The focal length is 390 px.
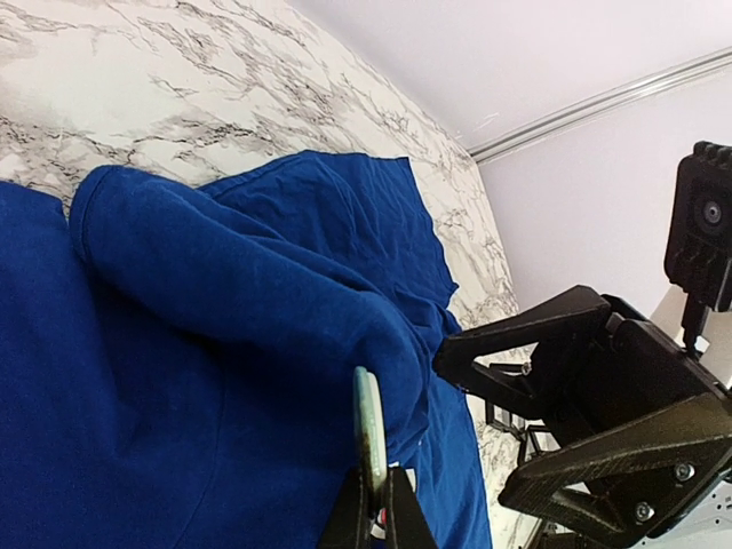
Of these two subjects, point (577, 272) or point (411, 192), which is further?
point (577, 272)

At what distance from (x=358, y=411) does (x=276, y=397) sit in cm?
6.8

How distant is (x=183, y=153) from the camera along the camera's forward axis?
0.656 ft

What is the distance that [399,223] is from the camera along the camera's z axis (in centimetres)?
38.3

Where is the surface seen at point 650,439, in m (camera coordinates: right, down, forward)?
(0.076, 0.043, 0.081)

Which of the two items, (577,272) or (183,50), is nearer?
(183,50)

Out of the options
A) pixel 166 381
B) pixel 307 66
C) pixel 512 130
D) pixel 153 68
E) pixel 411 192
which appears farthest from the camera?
pixel 512 130

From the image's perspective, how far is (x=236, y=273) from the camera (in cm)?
11.6

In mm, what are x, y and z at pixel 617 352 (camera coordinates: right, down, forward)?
(101, 29, 137)

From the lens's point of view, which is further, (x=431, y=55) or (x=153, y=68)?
(x=431, y=55)

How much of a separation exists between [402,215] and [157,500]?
33.5 cm

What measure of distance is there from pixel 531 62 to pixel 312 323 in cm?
65.5

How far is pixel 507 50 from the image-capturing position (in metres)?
0.524

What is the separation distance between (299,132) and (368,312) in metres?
0.237

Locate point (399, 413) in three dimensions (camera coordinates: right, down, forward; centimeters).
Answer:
(0.8, 4.1, 11.6)

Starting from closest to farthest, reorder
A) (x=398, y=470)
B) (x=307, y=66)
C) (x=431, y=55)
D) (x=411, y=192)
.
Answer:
(x=398, y=470) → (x=307, y=66) → (x=411, y=192) → (x=431, y=55)

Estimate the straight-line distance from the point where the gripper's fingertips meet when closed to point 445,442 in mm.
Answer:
265

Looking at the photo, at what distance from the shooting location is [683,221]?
111 millimetres

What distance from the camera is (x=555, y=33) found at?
0.486 m

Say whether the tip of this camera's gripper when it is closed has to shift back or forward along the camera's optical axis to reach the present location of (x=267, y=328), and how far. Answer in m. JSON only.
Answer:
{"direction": "forward", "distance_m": 0.024}

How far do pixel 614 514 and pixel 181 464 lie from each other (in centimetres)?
16.1

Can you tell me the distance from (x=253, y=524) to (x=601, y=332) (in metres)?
0.170

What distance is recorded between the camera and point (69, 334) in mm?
116

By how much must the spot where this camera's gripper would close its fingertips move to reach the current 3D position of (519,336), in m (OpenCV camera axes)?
(0.054, -0.033, 0.044)

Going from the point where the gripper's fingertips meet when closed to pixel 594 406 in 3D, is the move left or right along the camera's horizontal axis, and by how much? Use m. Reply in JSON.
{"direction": "right", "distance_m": 0.096}

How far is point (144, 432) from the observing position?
0.405 ft

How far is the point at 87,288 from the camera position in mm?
124
